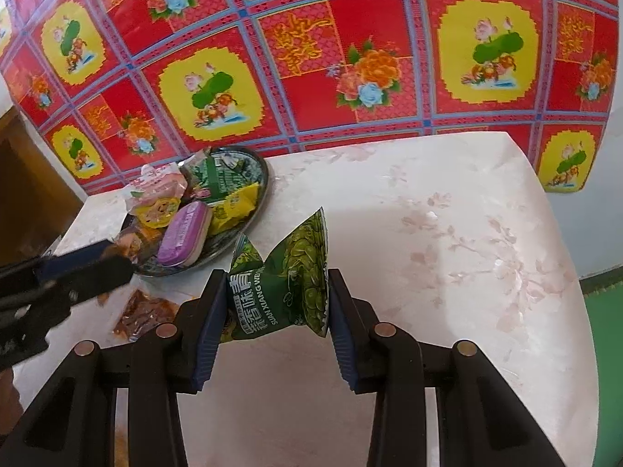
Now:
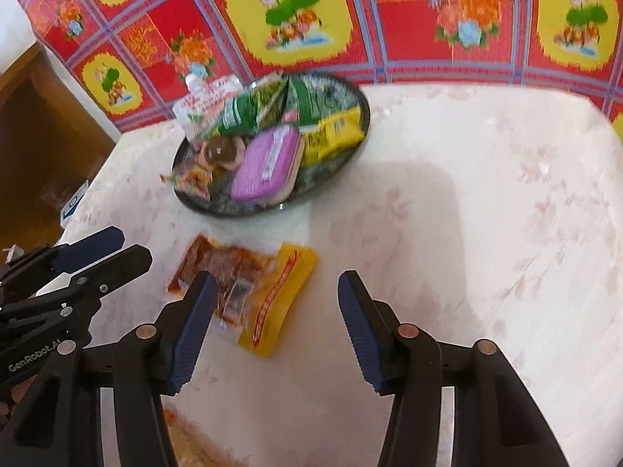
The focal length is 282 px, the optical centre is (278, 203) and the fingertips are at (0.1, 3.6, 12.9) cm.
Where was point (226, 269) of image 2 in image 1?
[152, 317]
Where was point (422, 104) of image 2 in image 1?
[322, 169]
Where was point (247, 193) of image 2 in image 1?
[167, 258]
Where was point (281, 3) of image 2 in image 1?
[203, 88]
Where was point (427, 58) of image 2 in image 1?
[334, 123]
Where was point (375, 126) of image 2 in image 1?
[278, 194]
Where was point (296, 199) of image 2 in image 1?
[205, 261]
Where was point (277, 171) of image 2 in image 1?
[186, 240]
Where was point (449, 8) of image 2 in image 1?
[347, 75]
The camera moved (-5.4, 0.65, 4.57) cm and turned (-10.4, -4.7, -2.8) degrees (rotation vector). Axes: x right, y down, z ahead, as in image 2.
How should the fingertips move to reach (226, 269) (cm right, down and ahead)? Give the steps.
Match in image 1: (152, 317)
Lens distortion: too large to triangulate
Estimated depth ≈ 17.4 cm
Right of the camera ≈ -3.3 cm
Down from the camera ≈ 4.2 cm
Offset = (right, down, depth) − fingertips = (-3.3, 4.2, 17.4) − (0.1, 3.6, 12.9) = (-3.4, 0.6, 4.5) cm
Between the fingers? no
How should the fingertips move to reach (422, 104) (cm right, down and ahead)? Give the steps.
Match in image 1: (322, 169)
Lens distortion: too large to triangulate
Estimated depth ≈ 20.1 cm
Right of the camera ≈ 11.9 cm
Down from the camera ≈ -8.2 cm
Offset = (right, down, depth) − fingertips = (11.9, -8.2, 20.1) − (0.1, 3.6, 12.9) = (11.8, -11.8, 7.2) cm
Between the fingers? no
